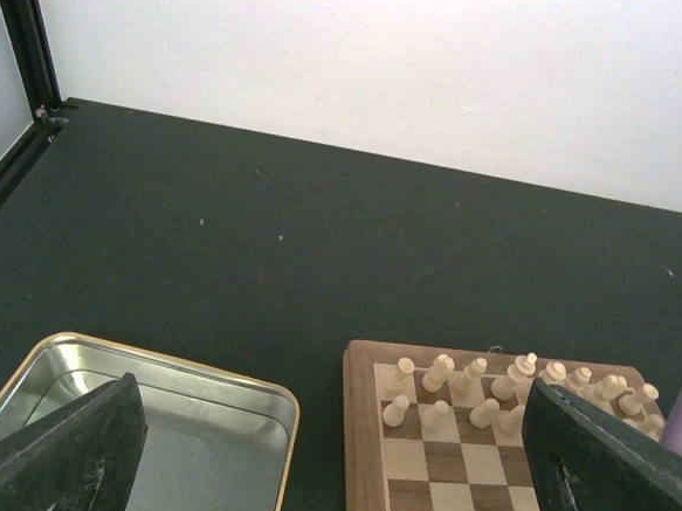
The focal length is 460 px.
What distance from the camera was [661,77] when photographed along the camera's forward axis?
0.605m

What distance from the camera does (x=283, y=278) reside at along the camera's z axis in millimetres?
457

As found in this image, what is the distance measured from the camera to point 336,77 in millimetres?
600

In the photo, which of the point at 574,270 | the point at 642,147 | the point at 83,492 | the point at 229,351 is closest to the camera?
the point at 83,492

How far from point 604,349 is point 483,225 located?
199 mm

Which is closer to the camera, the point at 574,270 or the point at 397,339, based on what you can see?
the point at 397,339

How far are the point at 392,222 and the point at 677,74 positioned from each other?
433mm

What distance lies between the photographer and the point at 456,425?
36.3 centimetres

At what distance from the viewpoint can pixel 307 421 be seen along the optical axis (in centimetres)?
36.2

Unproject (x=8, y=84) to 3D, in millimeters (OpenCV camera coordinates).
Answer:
(-403, -207, 539)

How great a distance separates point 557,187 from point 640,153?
0.123 meters

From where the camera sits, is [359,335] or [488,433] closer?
[488,433]

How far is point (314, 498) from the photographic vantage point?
0.325m

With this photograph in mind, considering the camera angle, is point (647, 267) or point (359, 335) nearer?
point (359, 335)

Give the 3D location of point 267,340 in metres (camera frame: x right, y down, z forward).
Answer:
(-0.065, 0.075, 0.404)

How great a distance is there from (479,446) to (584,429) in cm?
31.2

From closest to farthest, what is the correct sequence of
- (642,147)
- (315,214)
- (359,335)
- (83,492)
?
(83,492), (359,335), (315,214), (642,147)

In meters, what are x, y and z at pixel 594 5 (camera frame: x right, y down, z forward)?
(0.300, -0.296, 0.538)

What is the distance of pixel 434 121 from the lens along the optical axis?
2.123 ft

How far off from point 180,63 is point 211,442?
47.3 centimetres

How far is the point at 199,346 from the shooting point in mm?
386

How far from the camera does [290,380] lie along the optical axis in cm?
38.4

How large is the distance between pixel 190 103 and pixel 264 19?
15.9 cm
